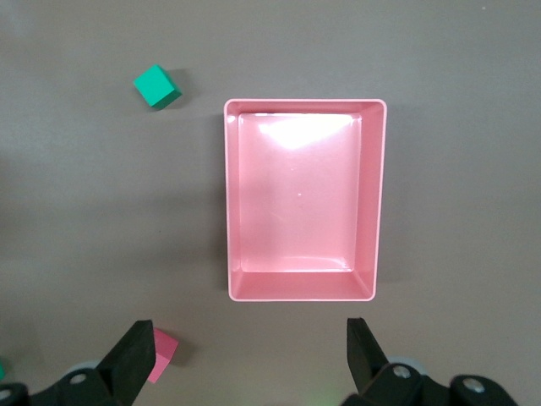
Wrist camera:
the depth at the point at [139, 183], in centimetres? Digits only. 60.3
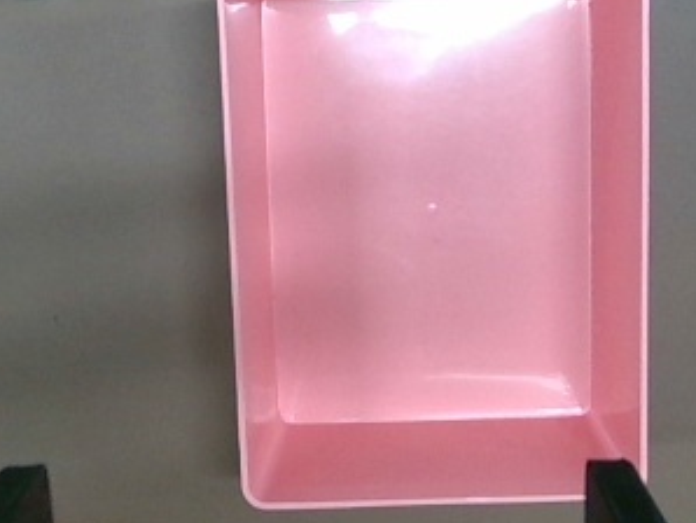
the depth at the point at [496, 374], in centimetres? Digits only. 63.9
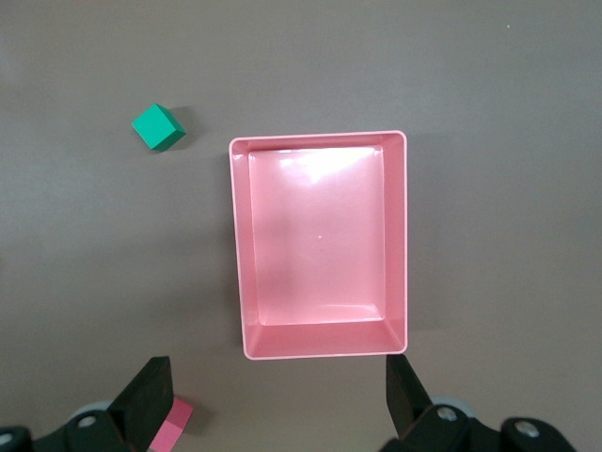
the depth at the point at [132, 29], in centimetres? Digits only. 56.2
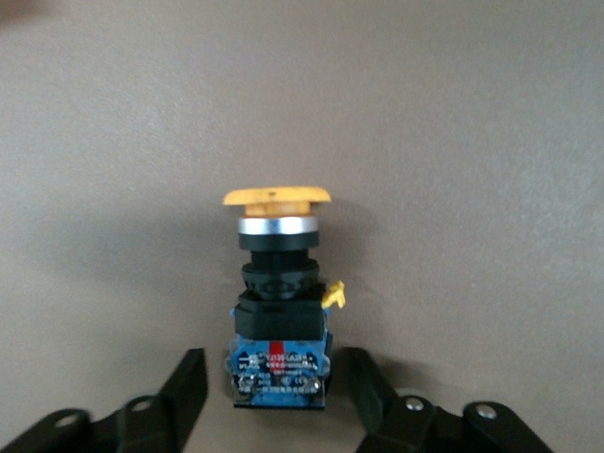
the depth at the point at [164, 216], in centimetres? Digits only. 17.0
